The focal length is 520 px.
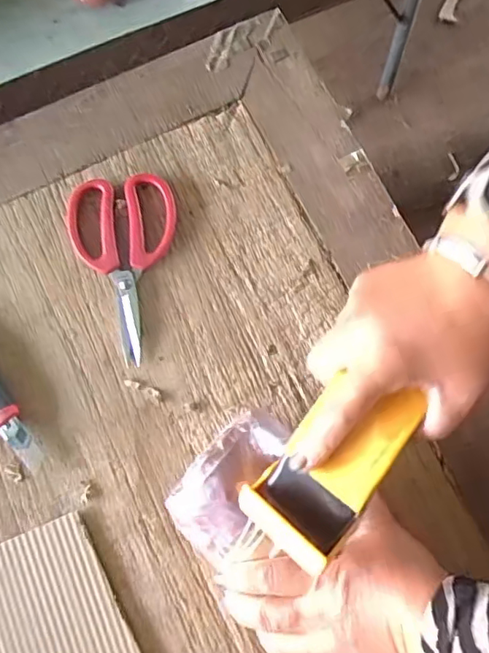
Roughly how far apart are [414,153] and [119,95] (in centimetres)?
90.2

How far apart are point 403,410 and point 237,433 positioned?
0.135 meters

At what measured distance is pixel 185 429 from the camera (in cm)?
48.2

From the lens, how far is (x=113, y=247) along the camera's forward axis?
506mm

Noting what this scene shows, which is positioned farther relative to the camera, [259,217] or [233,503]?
[259,217]

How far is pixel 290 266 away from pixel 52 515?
1.053 feet

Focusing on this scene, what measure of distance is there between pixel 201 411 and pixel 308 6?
690 mm

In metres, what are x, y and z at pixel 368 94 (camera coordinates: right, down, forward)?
(0.313, -0.587, 1.309)

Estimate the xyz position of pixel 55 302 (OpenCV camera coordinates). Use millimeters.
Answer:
(-183, -24, 502)

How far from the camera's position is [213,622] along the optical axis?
0.448 m

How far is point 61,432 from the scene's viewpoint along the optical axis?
48.0cm

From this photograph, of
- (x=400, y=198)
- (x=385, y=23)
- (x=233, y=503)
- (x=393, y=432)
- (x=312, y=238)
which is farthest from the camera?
(x=385, y=23)

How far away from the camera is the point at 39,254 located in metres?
0.511

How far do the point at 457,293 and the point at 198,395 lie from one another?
11.00 inches

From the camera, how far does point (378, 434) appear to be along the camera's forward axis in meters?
0.301

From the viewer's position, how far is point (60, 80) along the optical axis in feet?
2.334

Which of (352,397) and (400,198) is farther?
(400,198)

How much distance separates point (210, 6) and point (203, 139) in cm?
29.3

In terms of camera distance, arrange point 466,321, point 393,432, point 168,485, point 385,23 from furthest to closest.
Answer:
point 385,23 → point 168,485 → point 393,432 → point 466,321

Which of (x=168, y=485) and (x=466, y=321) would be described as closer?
(x=466, y=321)

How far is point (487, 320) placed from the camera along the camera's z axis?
270 mm

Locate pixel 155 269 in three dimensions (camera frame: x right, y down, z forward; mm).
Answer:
(-88, -55, 506)

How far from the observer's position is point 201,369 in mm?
496
